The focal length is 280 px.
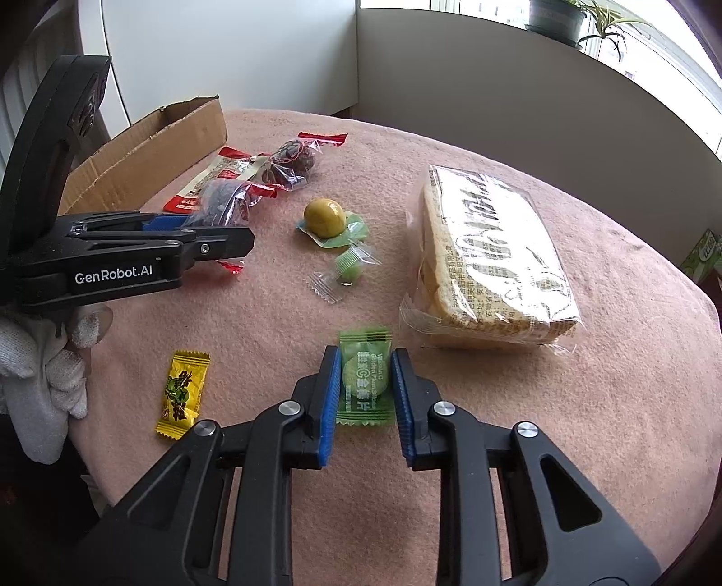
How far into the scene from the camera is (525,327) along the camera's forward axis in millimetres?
104

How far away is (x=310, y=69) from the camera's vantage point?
0.51 meters

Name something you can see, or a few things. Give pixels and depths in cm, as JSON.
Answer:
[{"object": "green plum candy", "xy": [364, 377], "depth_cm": 11.5}]

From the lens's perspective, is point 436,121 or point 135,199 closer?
point 135,199

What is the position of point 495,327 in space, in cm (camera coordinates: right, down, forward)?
(5.6, 1.8, 10.6)

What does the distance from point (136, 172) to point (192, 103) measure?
160 millimetres

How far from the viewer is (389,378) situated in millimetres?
116

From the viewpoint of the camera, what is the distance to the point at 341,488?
0.09 metres

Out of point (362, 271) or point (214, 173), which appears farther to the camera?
point (214, 173)

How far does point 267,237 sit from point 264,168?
7.0 cm

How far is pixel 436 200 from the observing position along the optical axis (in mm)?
141

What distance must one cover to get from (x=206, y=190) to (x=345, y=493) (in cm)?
20.3

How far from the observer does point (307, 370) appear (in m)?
0.13

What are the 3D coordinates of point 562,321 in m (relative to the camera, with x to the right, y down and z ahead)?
(0.094, 0.017, 0.105)

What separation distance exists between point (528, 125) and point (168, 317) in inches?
29.44

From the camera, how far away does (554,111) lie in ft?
1.41

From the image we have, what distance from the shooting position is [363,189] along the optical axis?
21.1 cm

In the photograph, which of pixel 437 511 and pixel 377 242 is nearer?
pixel 437 511
